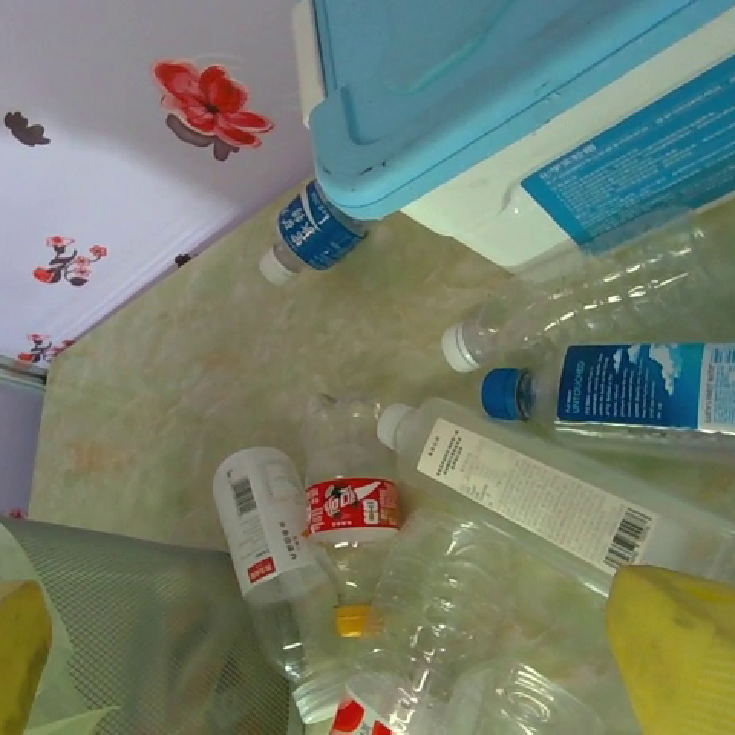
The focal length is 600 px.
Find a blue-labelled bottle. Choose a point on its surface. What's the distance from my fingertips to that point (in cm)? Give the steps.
Where the fingertips would meet: pixel (326, 602), depth ≈ 9.3 cm
Blue-labelled bottle: pixel (319, 233), depth ≈ 48.1 cm
Ahead = object depth - fingertip depth = 48.1 - 9.3 = 38.8 cm
Right of the fingertips ≈ 0.2 cm
Down from the fingertips ≈ -14.5 cm
Distance = √(ahead² + right² + down²) = √(38.8² + 0.2² + (-14.5)²) = 41.4 cm
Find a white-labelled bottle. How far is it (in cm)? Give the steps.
Location: (581, 513)
Edge pixels: (534, 553), (580, 454)
Size in pixels = √((580 - 534)² + (553 - 454)²) = 109 px
Real size ≈ 5.3 cm
Depth = focal length × real size / size in pixels = 600 × 5.3 / 109 = 29.2 cm
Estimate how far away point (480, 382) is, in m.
0.400
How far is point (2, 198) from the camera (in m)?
0.629
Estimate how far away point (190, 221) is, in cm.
67.9
